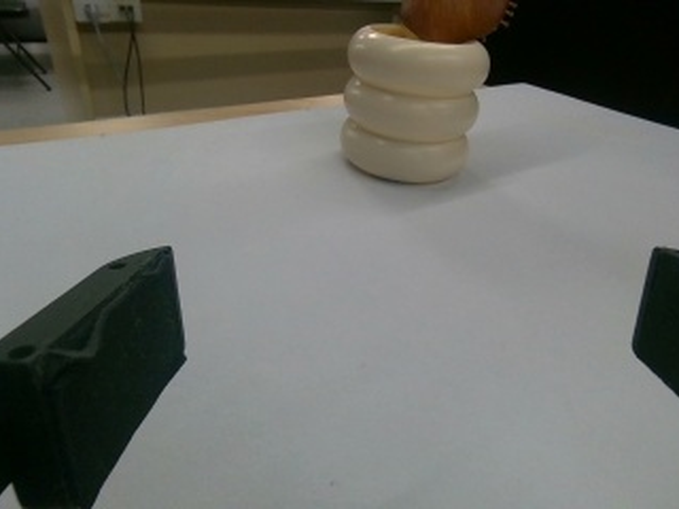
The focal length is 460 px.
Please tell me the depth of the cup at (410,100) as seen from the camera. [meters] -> 0.316 meters.
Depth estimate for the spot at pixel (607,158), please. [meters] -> 0.446 meters.
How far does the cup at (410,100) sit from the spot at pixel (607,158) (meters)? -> 0.254 meters.
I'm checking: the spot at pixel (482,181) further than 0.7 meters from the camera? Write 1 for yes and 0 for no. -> 0
